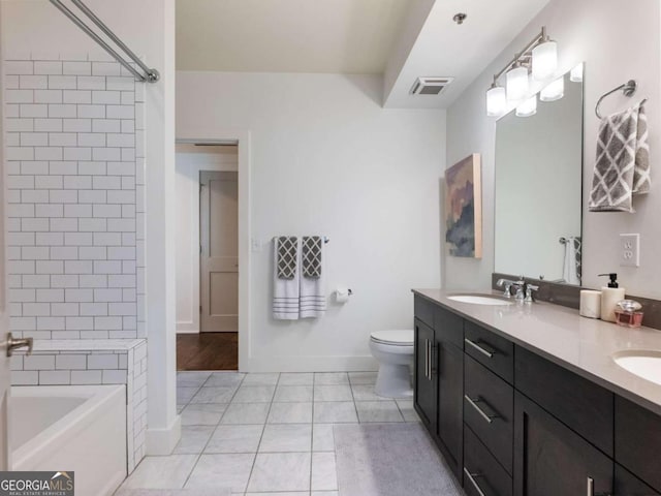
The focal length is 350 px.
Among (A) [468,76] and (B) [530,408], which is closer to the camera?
(B) [530,408]

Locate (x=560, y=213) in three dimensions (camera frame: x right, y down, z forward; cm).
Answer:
(108, -16, 162)

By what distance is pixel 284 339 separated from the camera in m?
2.94

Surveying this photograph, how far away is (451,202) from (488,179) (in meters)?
0.49

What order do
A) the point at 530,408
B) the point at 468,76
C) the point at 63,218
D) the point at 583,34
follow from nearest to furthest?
the point at 530,408 → the point at 583,34 → the point at 63,218 → the point at 468,76

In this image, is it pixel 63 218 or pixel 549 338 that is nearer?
pixel 549 338

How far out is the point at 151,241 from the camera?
1775 mm

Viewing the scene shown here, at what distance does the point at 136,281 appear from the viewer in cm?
177

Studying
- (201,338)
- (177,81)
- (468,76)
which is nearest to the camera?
(468,76)

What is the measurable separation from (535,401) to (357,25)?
7.72 ft

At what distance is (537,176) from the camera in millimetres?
1774

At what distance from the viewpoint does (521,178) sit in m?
1.91

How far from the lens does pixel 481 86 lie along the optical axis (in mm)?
2350

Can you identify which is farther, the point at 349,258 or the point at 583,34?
the point at 349,258

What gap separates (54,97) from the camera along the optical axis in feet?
5.72

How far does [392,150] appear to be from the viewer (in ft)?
9.73

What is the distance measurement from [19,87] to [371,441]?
101 inches

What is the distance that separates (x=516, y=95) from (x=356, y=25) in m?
1.15

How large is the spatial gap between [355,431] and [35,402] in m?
1.55

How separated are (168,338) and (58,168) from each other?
102 cm

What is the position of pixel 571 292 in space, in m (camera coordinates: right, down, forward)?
(1.06, 0.20, 1.52)

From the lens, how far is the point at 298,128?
292 cm

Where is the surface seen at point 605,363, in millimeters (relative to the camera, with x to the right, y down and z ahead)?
(612, 256, 770)
